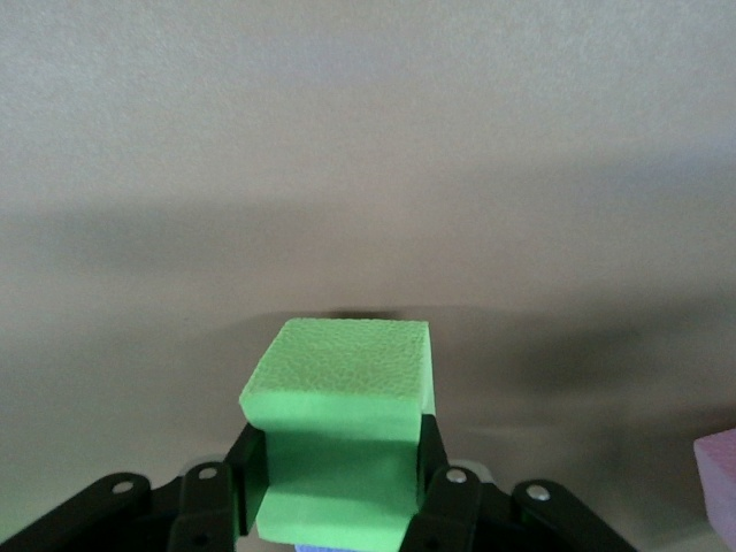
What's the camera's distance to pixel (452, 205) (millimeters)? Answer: 192
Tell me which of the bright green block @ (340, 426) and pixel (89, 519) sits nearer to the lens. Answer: pixel (89, 519)
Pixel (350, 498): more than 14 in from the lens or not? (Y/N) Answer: N
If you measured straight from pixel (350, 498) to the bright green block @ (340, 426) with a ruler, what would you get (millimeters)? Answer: 29
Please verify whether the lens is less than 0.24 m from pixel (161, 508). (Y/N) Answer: Y
